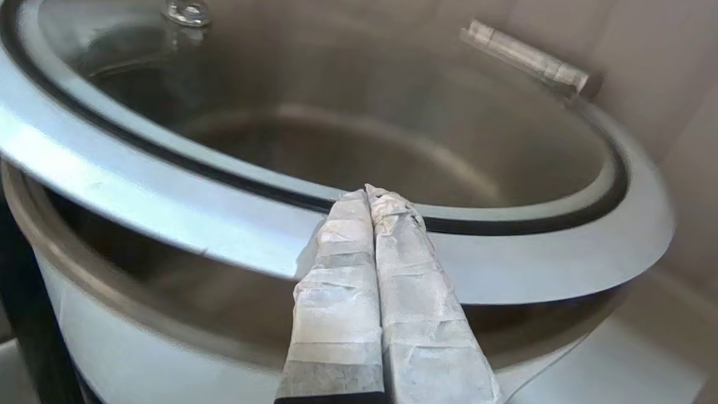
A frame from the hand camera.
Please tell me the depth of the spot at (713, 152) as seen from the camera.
~32.5 cm
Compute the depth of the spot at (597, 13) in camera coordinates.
~35.9 cm
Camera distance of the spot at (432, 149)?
~37.8 cm
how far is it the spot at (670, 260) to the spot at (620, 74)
~14.0 cm
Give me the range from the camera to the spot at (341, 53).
~38.3 cm
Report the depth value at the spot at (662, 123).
~34.5 cm
